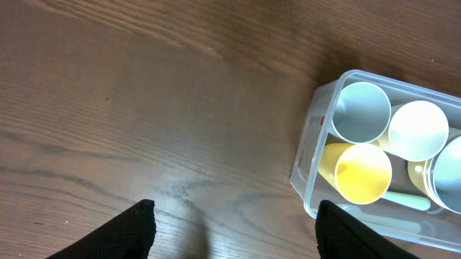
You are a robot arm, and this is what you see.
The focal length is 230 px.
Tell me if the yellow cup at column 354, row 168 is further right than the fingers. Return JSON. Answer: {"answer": true}
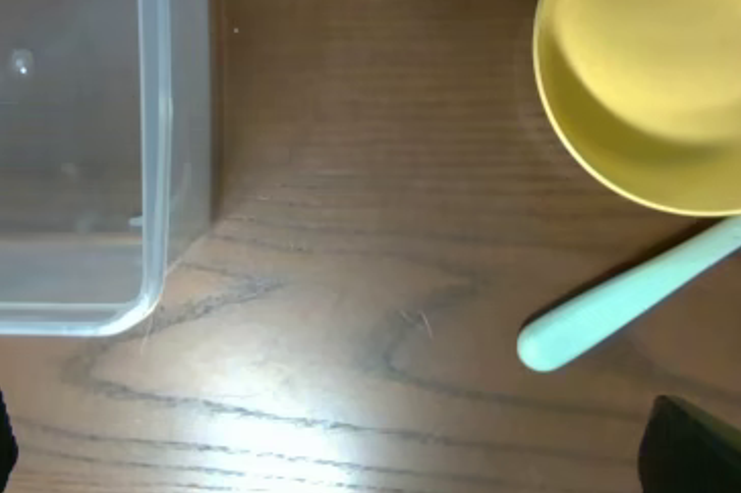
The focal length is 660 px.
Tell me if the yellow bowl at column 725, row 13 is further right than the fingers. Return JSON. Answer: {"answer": true}
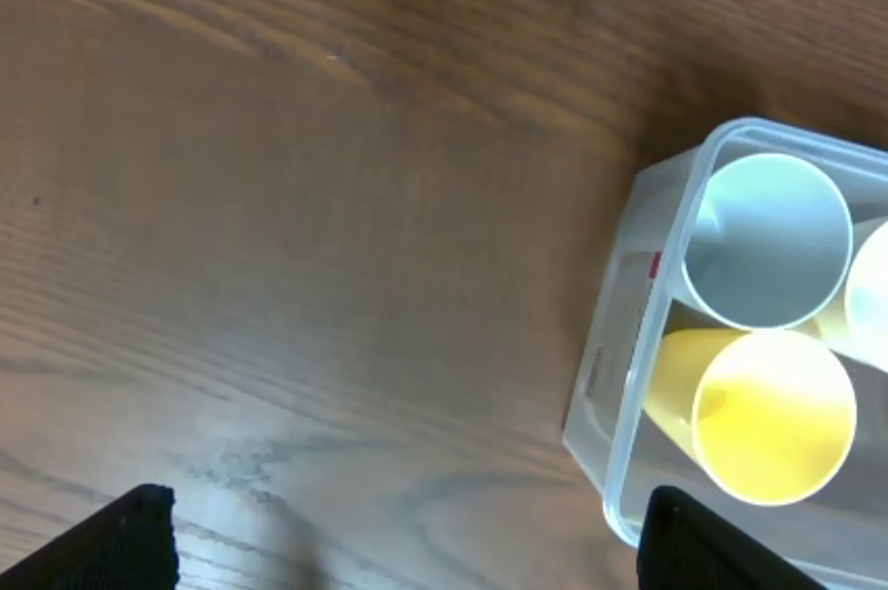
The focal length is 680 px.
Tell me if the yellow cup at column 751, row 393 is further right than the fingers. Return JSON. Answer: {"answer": true}
